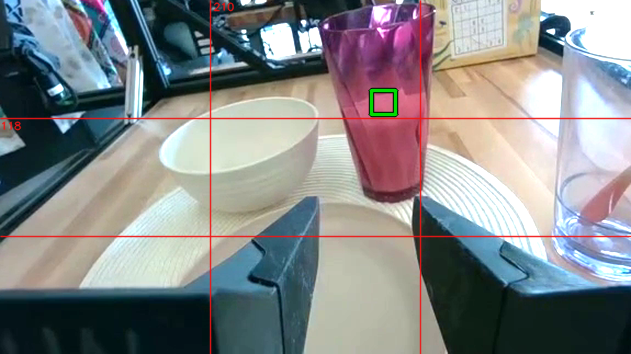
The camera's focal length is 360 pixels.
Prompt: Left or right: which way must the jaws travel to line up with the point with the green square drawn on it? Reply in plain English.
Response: I'd say right.

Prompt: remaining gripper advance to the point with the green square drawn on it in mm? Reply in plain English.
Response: Looks like 171 millimetres.

